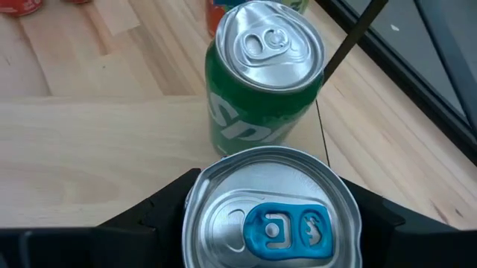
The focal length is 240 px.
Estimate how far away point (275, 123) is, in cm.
12.7
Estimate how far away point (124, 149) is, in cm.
21.7
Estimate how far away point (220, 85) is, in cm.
11.8
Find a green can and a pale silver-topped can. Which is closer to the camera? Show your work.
Green can: at (265, 56), depth ≈ 10.9 cm
Pale silver-topped can: at (272, 217), depth ≈ 6.7 cm
Compare the depths: 6.7 < 10.9
Answer: pale silver-topped can
